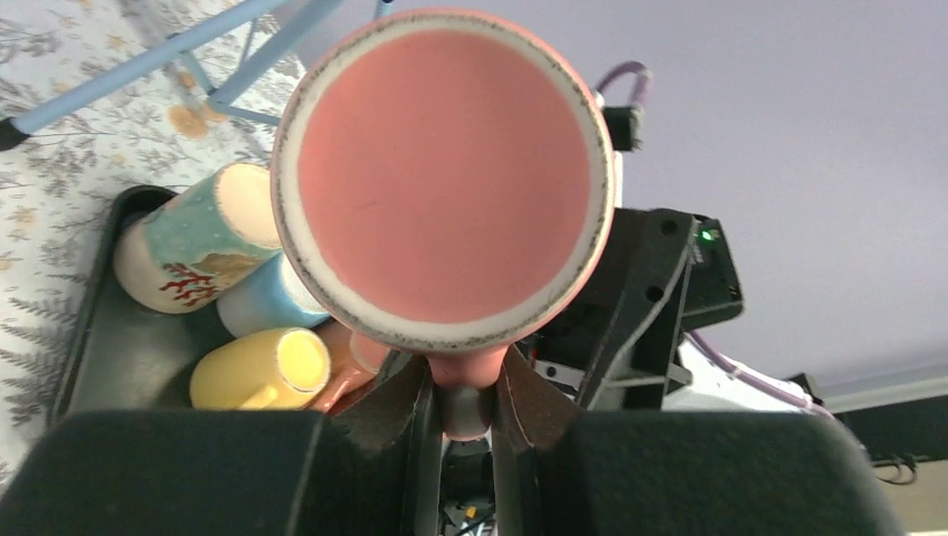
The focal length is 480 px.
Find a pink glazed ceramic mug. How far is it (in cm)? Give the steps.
Position in the image: (445, 172)
Endpoints: (316, 66), (570, 299)
Apparent size = sqrt((570 - 316)^2 + (299 - 66)^2) = 345 px
True size ≈ 5.8 cm
Depth = focal length * true size / apparent size = 480 * 5.8 / 345 = 8.1 cm
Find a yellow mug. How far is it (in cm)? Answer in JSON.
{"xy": [265, 373], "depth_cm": 37.8}
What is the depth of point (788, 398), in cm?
41.9
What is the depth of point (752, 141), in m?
0.642
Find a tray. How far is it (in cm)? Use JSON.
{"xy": [140, 346], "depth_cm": 39.4}
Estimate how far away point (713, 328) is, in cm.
77.4
